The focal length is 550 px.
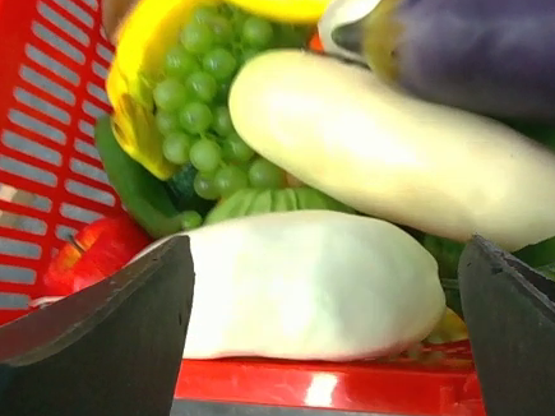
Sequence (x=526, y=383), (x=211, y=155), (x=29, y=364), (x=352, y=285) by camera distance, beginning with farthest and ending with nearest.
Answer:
(x=211, y=155) > (x=352, y=285) > (x=526, y=383) > (x=29, y=364)

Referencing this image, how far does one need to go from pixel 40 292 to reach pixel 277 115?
19.5 centimetres

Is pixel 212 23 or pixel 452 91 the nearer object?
pixel 452 91

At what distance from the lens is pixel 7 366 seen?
0.069 meters

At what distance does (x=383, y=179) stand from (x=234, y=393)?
0.100m

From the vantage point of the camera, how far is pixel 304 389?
19.0cm

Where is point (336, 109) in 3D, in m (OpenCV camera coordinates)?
(0.026, -0.044, 0.241)

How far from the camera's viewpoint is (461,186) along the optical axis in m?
0.206

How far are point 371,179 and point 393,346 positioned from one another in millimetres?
70

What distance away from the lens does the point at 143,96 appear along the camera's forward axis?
0.338 metres

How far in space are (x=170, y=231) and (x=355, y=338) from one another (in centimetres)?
16.4

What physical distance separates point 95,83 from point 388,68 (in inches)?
10.32

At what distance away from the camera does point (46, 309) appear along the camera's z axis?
10.0cm

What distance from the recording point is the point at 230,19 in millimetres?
336

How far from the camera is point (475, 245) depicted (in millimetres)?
132

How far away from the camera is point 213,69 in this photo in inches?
12.72

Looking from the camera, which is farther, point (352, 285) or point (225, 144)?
point (225, 144)

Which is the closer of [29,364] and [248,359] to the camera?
[29,364]

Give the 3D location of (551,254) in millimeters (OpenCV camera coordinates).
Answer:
(94, 16, 182)

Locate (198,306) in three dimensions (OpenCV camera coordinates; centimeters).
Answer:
(-2.9, 3.7, 21.5)

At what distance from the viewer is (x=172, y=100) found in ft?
1.031

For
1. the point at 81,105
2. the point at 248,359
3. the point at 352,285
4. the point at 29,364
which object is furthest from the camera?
the point at 81,105

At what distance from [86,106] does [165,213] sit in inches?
5.37
